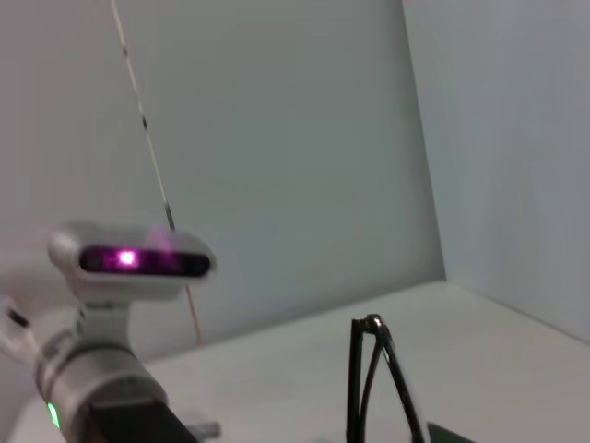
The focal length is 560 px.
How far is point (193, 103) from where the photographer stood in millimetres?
665

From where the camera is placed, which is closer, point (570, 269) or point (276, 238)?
point (570, 269)

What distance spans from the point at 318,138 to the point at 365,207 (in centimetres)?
11.3

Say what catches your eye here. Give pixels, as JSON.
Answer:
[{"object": "glasses", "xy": [358, 388]}]

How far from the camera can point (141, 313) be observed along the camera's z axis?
0.700 m

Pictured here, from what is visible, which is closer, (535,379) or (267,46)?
(535,379)

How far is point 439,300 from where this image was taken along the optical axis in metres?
0.756

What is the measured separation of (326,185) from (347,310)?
0.579 feet

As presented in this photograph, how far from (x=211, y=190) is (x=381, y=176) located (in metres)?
0.229

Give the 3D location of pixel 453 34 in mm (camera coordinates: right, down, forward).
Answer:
(170, -211, 631)

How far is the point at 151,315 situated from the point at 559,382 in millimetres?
463

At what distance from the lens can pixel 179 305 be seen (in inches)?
27.86

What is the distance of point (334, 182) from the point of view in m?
0.735

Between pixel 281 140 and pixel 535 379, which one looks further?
pixel 281 140

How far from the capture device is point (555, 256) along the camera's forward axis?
57.1cm

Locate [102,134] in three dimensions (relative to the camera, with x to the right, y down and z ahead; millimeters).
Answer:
(-225, -101, 637)

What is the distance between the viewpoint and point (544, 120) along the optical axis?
53.4 cm

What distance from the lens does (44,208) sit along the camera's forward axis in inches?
25.02
